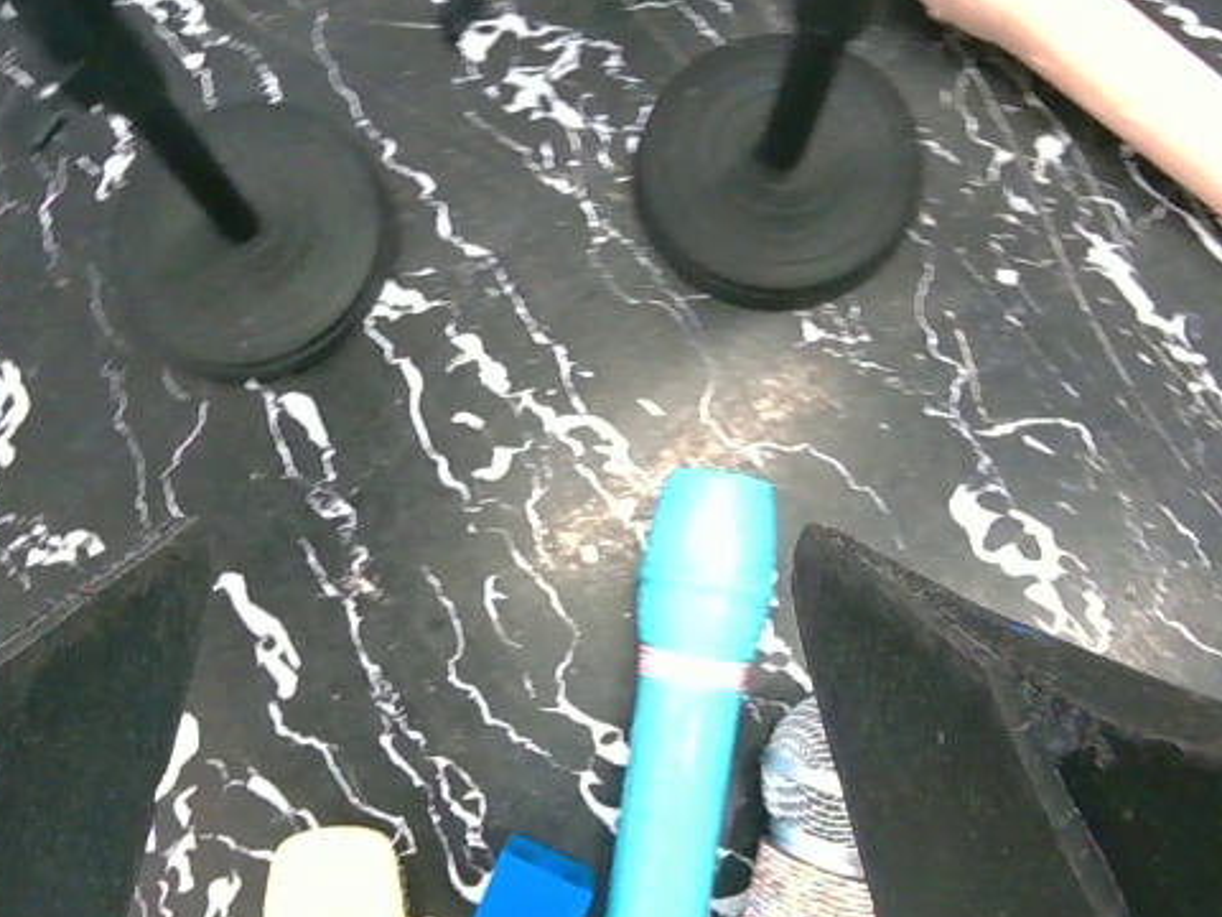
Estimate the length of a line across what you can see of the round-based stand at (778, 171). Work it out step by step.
Physical size ~ 10.8 cm
Edge pixels: (637, 171), (920, 171)
Size in pixels = 920 - 637 = 283 px
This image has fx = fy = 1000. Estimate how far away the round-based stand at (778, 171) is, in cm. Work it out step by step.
Depth = focal length * physical size / size in pixels = 1000 * 10.8 / 283 = 38.2 cm
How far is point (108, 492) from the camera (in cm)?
39.2
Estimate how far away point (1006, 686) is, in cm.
8.7
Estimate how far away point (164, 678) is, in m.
0.131
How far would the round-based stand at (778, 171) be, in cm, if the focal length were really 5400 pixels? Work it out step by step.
Depth = focal length * physical size / size in pixels = 5400 * 10.8 / 283 = 206.1 cm
